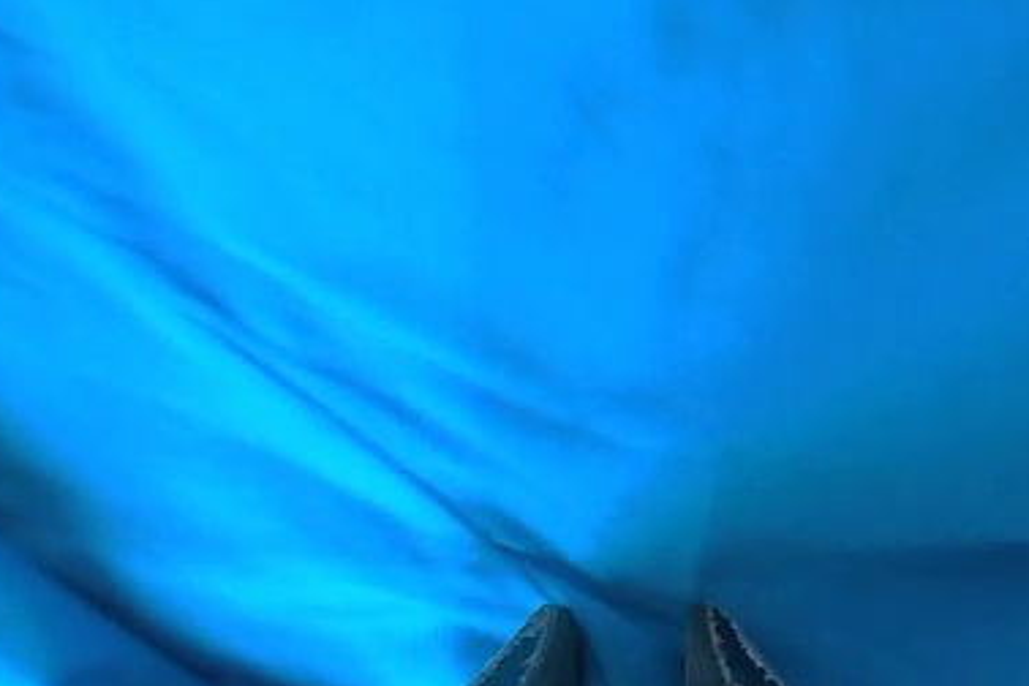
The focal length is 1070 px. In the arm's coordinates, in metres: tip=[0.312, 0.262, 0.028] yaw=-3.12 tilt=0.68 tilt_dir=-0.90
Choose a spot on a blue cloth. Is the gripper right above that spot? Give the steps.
Blue cloth: at (948, 249)
Where the gripper would land: (637, 619)
Error right in the picture: about 0.038 m
Error up in the picture: about 0.054 m
Picture right, in the arm's axes = (cos(yaw), sin(yaw)) = (cos(-3.12), sin(-3.12)) = (-1.000, -0.022)
Picture up, in the arm's axes = (-sin(yaw), cos(yaw)) = (0.022, -1.000)
Move = error right * picture right + error up * picture up = 0.038 * (-1.000, -0.022) + 0.054 * (0.022, -1.000) = (-0.037, -0.055) m
Target = tip + move = (0.312, 0.262) + (-0.037, -0.055) = (0.275, 0.207) m
Length of the move = sqrt((-0.037)^2 + (-0.055)^2) = 0.066 m
Lined up (within 0.02 m)? 0.066 >= 0.02, so no
